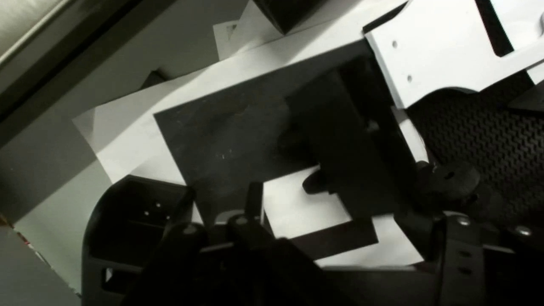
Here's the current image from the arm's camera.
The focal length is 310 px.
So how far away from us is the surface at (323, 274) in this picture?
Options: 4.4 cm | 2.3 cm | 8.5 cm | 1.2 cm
8.5 cm
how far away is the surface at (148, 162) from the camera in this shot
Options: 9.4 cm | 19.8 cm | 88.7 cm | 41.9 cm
19.8 cm
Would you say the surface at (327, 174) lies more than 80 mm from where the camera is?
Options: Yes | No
Yes
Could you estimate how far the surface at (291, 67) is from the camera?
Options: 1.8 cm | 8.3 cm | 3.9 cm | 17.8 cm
17.8 cm
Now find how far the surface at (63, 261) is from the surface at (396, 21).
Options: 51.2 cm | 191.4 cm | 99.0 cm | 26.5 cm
26.5 cm
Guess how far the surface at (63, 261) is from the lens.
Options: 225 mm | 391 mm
225 mm
